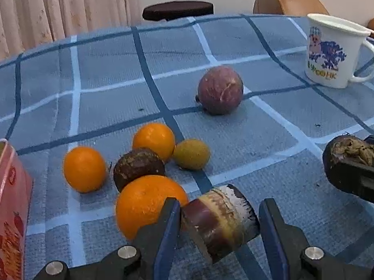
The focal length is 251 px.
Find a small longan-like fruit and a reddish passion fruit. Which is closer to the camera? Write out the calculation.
Small longan-like fruit: pixel (191, 153), depth ≈ 19.5 cm
Reddish passion fruit: pixel (221, 90), depth ≈ 24.2 cm
Comparison: 19.5 < 24.2
Closer: small longan-like fruit
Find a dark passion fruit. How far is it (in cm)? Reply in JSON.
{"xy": [139, 168], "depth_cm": 16.1}
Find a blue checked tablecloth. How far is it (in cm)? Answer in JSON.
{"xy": [297, 186], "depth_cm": 19.2}
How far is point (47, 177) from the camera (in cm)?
19.0
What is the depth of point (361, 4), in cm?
203.6
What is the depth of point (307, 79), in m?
0.36
